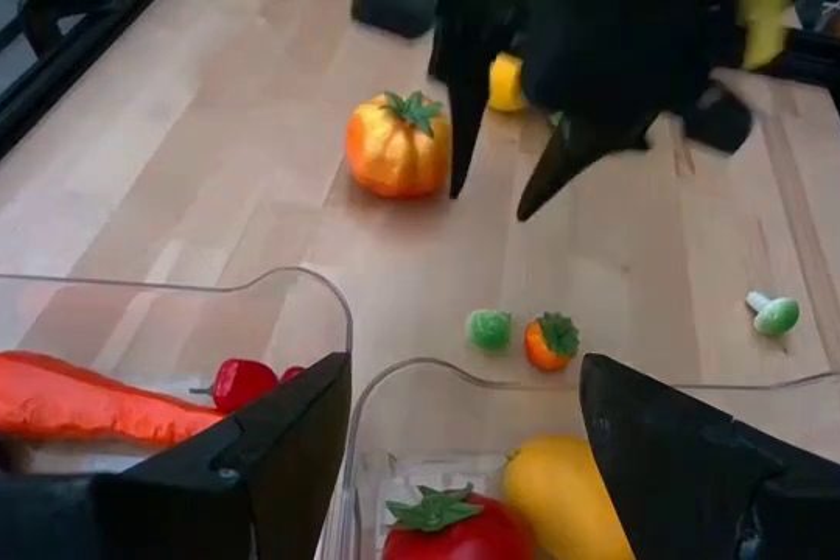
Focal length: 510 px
- L/R of the carrot at [80, 400] w.r.t. gripper: Left.
- the small red pepper at [245, 381] depth along approach from the gripper tips: 138 millimetres.
- end effector centering move for the orange tomato-like fruit at [397, 143]: 31 millimetres to the left and 29 millimetres up.
- fingertip plane to the carrot at [80, 400]: 119 millimetres.
- the small red pepper at [245, 381] lateral offset relative to the gripper: 108 millimetres to the left.
- Cam view up-or-down from the gripper's centerline for the small red pepper at [245, 381]: Down.
- end effector to the orange tomato-like fruit at [397, 143] axial: 259 millimetres.
- Tool tip up/down in camera frame to the carrot at [80, 400]: Down.
